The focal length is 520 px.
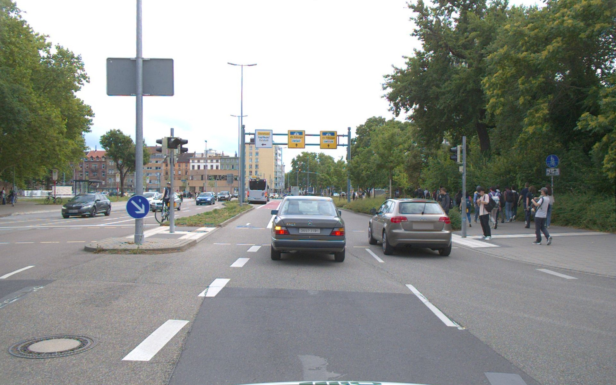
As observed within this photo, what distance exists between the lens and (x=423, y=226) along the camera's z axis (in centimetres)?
1247

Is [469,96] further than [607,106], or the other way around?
[469,96]

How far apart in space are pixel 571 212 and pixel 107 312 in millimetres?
20345

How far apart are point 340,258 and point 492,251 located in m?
5.28

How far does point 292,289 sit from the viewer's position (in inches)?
319

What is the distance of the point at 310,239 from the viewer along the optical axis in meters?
10.6

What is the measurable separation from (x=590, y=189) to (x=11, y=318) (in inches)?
886

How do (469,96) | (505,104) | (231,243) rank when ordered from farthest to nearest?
1. (469,96)
2. (505,104)
3. (231,243)

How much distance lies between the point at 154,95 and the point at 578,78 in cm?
2203

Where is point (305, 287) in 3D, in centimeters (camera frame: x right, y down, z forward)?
(-12, 150, 825)

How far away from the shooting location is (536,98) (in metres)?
28.7

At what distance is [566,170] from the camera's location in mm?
25956

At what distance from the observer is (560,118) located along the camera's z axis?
28.1m

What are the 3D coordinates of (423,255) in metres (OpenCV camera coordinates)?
(2.84, 1.62, 13.34)

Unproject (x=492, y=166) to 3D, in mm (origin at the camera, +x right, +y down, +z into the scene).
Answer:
(11515, -1378, 33260)

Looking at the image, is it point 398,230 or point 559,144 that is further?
point 559,144

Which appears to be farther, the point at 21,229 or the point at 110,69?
the point at 21,229

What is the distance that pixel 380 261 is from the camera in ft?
39.4

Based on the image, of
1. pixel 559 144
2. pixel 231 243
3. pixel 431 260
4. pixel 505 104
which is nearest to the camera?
pixel 431 260

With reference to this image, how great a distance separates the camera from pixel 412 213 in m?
12.8

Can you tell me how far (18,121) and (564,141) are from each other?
35.3 metres

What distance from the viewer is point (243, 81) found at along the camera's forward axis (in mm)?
46368

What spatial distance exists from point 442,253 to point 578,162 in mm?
12231
